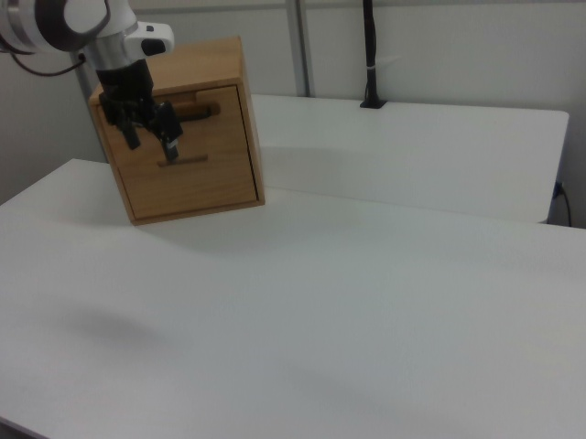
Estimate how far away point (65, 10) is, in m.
0.668
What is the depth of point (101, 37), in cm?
76.4
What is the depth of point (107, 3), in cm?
74.0
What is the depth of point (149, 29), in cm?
80.5
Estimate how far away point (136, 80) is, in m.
0.823
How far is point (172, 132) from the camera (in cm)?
86.6
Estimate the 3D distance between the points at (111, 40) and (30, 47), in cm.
11.0
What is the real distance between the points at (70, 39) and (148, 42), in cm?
12.8
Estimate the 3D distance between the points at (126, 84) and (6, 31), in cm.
17.4
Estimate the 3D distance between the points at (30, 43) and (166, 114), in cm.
21.2
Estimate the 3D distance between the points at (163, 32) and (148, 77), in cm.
7.4
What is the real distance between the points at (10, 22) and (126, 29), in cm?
15.2
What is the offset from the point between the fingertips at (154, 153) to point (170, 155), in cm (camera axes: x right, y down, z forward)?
3.6, 0.7, -3.8
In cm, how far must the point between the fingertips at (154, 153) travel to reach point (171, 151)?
6.0
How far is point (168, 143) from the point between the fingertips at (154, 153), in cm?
6.7
